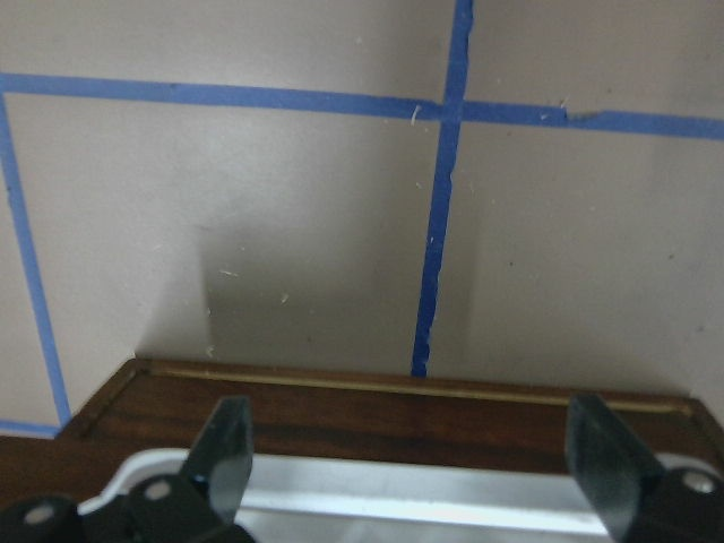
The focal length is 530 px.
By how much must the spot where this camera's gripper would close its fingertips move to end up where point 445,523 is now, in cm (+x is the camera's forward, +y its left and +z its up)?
(4.2, -1.7, -5.8)

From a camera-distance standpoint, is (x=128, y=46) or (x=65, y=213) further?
(x=65, y=213)

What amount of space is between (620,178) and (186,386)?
265 millimetres

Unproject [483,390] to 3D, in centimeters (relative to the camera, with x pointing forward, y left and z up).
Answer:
(31.6, -6.7, -7.2)

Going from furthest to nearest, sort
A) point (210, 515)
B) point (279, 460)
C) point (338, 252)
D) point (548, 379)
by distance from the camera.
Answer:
point (548, 379) > point (338, 252) > point (279, 460) > point (210, 515)

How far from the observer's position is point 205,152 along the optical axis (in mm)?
280

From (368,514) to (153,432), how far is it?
0.135 m

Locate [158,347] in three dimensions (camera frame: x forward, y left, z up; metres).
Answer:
(0.334, 0.134, -0.049)

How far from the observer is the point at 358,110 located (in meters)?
0.264

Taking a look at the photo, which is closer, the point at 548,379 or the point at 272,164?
the point at 272,164

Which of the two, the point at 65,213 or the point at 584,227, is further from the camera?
the point at 65,213

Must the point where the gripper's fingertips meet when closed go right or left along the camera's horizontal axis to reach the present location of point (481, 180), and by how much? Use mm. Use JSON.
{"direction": "right", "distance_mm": 45}

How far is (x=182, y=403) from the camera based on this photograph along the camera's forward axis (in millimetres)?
297

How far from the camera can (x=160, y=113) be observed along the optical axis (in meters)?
0.275

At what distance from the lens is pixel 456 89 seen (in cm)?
25.6

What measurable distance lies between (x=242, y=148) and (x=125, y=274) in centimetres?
11.0

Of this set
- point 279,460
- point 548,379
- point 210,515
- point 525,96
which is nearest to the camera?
point 210,515

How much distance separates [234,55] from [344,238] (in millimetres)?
107

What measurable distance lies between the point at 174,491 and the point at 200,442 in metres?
0.020

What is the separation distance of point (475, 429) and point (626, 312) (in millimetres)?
106

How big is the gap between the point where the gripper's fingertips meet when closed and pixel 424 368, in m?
0.166

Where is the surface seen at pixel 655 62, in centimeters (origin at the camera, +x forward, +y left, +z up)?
(24.4, -13.1, 9.6)

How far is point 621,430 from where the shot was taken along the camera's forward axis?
0.392 feet

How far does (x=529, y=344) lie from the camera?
308 mm

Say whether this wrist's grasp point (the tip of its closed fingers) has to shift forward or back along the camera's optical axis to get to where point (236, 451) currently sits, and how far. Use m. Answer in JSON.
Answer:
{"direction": "back", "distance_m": 0.029}

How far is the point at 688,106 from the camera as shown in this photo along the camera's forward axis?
25.0cm

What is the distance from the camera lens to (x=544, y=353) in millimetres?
310
